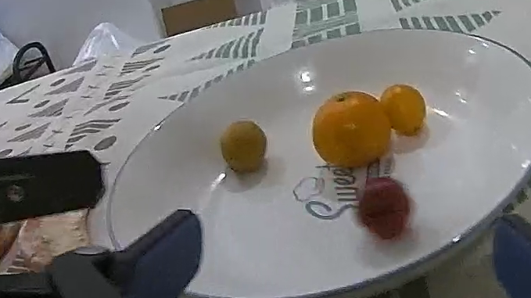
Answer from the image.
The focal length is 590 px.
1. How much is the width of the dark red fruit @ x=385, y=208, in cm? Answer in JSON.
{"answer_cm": 2.1}
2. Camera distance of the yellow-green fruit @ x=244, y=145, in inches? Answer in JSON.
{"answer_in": 11.8}
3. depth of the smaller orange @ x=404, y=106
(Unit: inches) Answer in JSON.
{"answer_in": 11.4}
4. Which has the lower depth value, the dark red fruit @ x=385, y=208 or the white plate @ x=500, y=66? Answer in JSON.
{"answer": "dark red fruit"}
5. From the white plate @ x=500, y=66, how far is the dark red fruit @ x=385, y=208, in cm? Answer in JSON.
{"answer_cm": 9.6}
